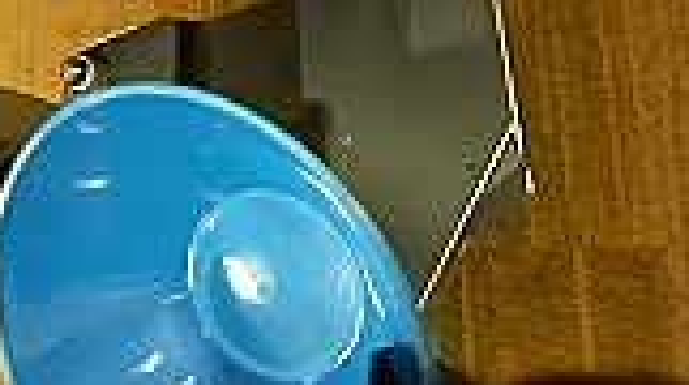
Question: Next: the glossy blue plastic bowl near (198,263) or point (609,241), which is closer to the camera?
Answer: The glossy blue plastic bowl near (198,263), by the look of it.

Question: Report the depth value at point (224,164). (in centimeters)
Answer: Estimated at 16.8 centimeters.

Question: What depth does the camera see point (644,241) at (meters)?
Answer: Depth: 0.630 meters.

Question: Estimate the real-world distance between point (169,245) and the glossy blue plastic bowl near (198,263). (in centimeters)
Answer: Approximately 1.7 centimeters.

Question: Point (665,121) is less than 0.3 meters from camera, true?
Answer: No

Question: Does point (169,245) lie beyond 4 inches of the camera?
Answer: Yes

